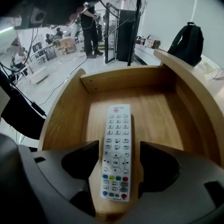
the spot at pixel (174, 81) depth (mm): 147
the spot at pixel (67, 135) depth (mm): 112
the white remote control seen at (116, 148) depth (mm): 105
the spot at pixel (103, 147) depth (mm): 111
